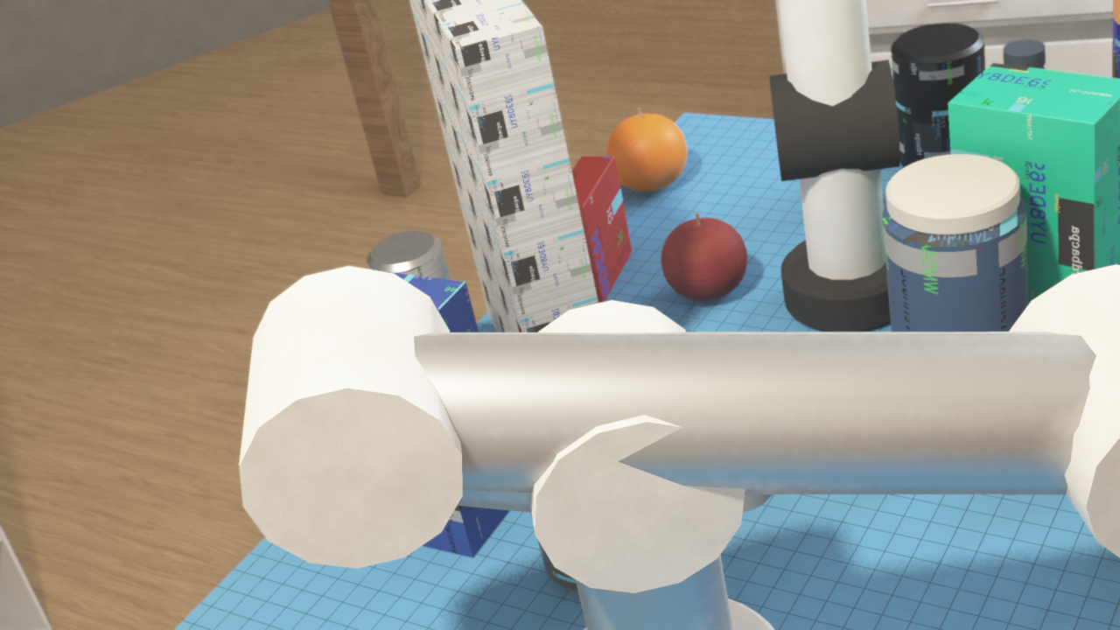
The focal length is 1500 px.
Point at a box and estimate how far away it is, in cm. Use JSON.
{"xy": [507, 157], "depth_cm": 93.0}
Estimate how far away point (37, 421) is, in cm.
276.2
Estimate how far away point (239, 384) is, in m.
2.740
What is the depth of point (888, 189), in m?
0.956
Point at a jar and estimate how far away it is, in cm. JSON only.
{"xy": [955, 246], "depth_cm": 92.2}
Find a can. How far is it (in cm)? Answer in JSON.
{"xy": [932, 84], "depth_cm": 120.5}
